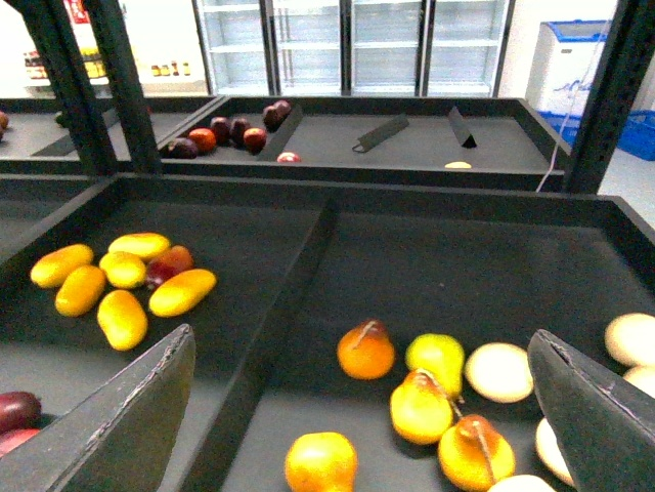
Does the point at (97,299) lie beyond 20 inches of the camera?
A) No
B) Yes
B) Yes
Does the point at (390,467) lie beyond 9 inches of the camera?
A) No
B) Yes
B) Yes
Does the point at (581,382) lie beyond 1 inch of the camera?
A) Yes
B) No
A) Yes
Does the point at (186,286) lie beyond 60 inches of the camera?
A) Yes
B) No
B) No
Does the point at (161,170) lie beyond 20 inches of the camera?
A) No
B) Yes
B) Yes
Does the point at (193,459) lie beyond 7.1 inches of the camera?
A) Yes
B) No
A) Yes
